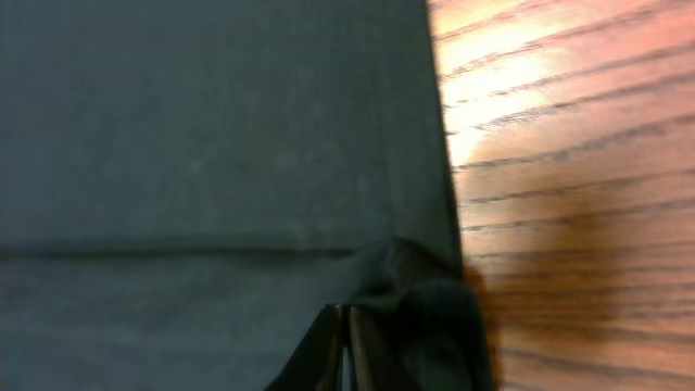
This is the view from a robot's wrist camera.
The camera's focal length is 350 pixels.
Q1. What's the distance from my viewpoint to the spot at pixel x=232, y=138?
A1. Looks like 13.9 centimetres.

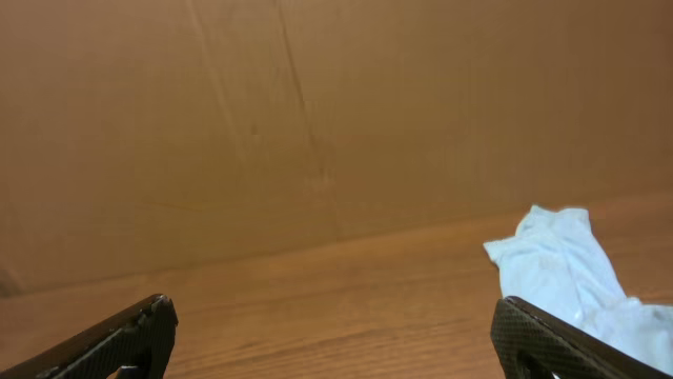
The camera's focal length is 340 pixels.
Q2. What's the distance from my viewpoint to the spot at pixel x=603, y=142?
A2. Looks like 55.3 centimetres.

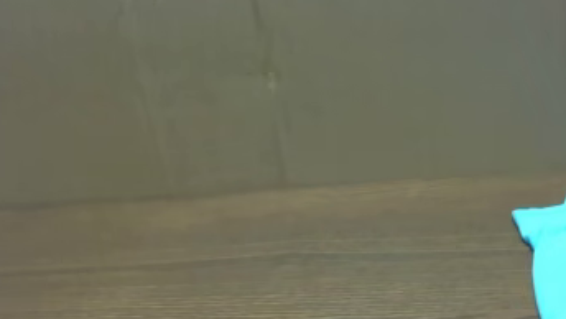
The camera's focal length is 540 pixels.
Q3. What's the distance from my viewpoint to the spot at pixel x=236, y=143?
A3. Looks like 63.5 centimetres.

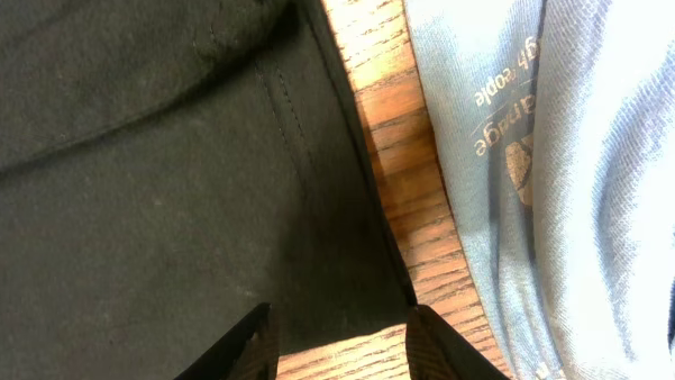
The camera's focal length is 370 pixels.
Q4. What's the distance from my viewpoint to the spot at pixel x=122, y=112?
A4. Looks like 12.2 centimetres.

